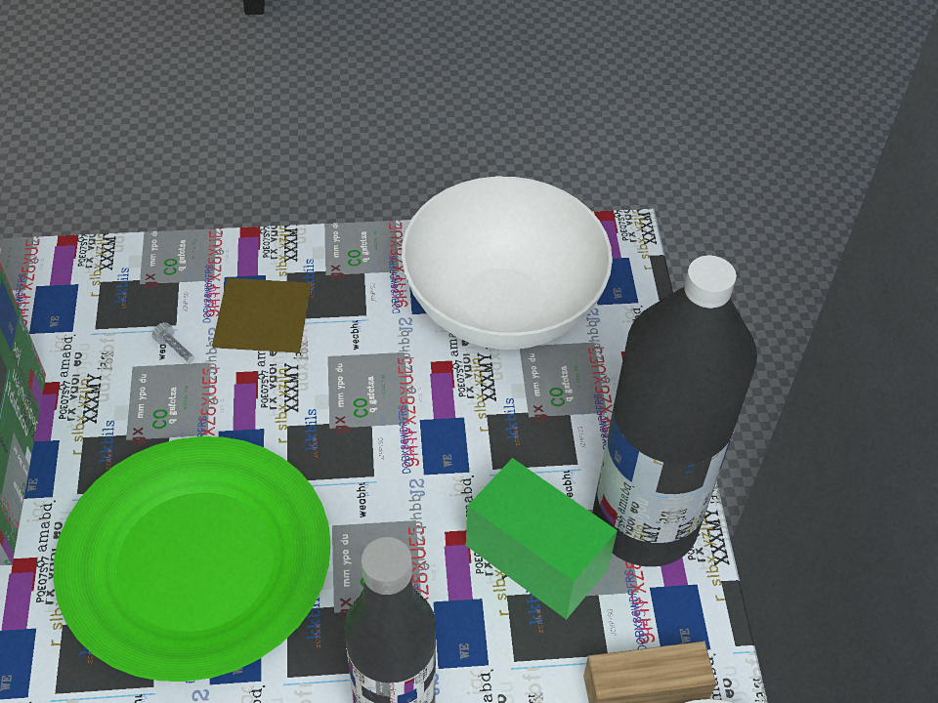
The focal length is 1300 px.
Operator: How far back from the lens is the bowl at (506, 261)? Round it.
Robot: Looks like 122 cm.
Operator: Please report the distance between the lens and the block at (539, 537). Round it.
Robot: 98 cm, roughly.
Operator: Camera-to-plate at (191, 558) range? Round it.
Robot: Maybe 103 cm.
Operator: I'd like the distance from the camera to the point at (249, 205). Round it.
Robot: I'd say 234 cm.
Operator: What's the depth to the point at (88, 626)? Round it.
Robot: I'd estimate 98 cm.
Operator: Give me the depth of the bottle at (390, 631). Round it.
Robot: The depth is 82 cm.
